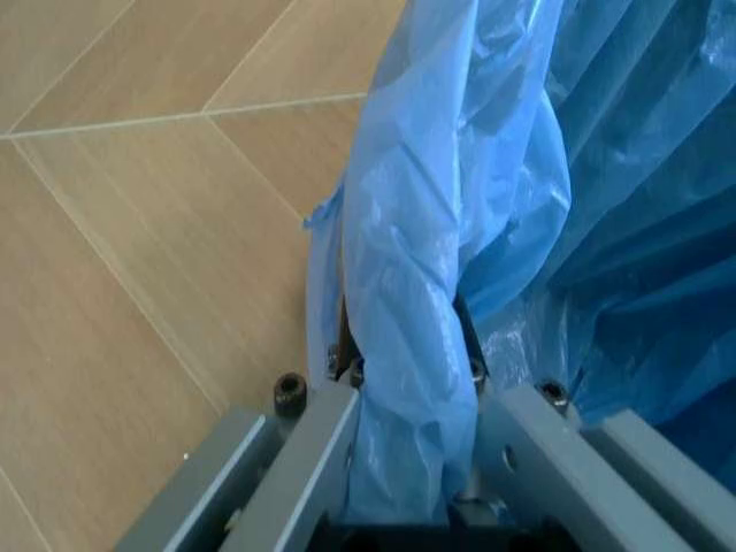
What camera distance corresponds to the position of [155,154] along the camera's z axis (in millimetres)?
354

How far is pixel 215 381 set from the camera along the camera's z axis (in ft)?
1.012

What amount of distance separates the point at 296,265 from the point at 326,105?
0.124 meters

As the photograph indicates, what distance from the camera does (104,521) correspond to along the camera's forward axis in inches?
11.37

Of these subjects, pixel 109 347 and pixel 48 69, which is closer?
pixel 109 347

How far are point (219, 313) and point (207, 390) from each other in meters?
0.049

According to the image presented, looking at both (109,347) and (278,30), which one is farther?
(278,30)

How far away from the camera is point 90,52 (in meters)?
0.381

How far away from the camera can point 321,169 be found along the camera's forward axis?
346 mm

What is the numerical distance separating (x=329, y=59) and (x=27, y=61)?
1.027 feet

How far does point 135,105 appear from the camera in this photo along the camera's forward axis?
1.201 feet

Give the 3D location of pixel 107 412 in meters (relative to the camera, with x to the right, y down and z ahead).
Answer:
(-0.212, 0.083, 0.306)

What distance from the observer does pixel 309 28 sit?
1.243ft

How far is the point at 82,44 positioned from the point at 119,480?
331 mm

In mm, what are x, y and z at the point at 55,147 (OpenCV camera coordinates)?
(-300, -96, 360)

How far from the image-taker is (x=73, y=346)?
1.046ft

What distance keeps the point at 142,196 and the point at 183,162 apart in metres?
0.044

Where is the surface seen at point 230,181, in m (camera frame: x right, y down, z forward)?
(-0.124, -0.068, 0.346)

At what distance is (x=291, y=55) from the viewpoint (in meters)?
0.373

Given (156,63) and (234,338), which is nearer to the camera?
(234,338)

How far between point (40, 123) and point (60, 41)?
0.073 m
